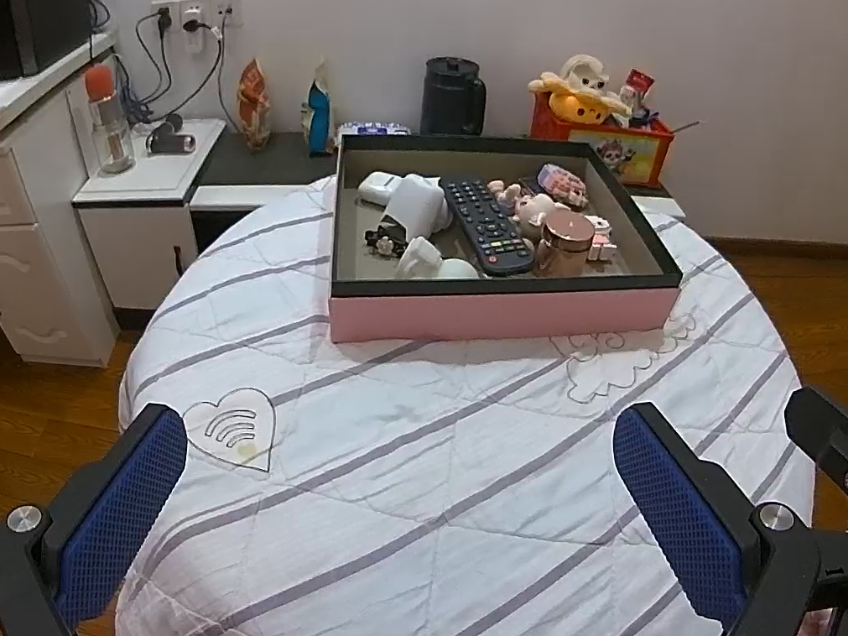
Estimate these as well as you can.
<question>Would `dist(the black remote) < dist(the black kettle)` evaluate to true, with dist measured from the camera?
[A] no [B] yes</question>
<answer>B</answer>
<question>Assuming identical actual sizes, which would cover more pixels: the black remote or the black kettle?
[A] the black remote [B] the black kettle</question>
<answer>A</answer>
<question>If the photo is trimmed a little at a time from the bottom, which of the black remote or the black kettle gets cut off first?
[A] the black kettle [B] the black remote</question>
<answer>B</answer>
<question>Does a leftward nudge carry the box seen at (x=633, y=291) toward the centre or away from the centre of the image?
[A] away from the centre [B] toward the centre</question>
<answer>B</answer>
